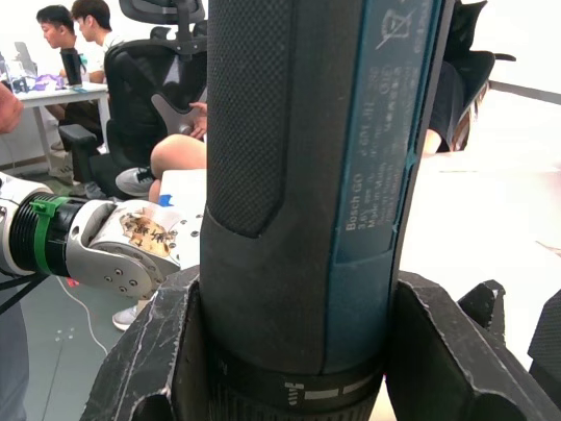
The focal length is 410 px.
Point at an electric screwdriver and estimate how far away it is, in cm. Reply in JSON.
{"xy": [323, 74], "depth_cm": 5.4}
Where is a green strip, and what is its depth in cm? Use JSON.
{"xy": [44, 207], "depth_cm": 26.4}
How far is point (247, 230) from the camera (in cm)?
6.2
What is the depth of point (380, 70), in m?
0.05
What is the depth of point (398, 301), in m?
0.08
